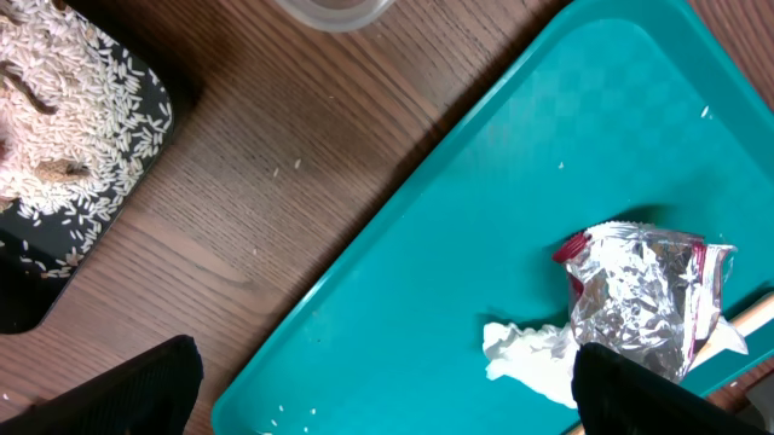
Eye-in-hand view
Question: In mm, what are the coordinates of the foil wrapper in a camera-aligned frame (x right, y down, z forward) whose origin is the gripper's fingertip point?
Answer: 151, -3, 135

